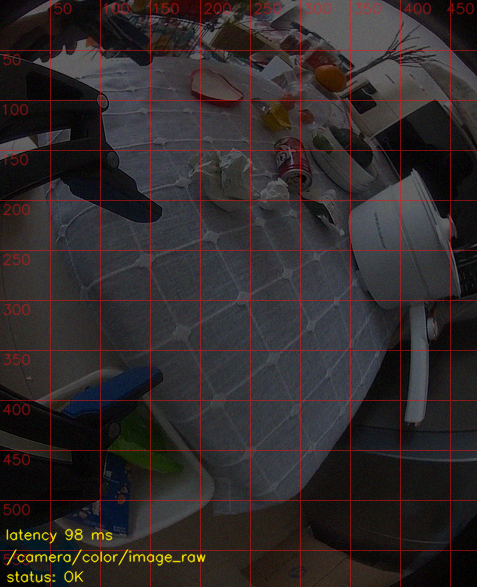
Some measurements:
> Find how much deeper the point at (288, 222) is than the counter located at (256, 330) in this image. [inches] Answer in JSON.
{"value_in": 2.5}
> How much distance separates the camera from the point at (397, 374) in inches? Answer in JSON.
{"value_in": 17.9}
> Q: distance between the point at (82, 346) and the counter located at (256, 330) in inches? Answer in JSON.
{"value_in": 14.8}
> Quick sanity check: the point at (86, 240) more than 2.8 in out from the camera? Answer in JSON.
{"value": true}
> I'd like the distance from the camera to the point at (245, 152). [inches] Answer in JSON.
{"value_in": 11.2}
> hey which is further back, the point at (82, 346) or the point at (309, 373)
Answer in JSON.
{"value": "point at (82, 346)"}
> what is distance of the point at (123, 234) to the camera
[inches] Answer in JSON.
{"value_in": 7.3}
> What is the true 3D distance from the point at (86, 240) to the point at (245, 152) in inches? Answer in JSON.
{"value_in": 10.0}
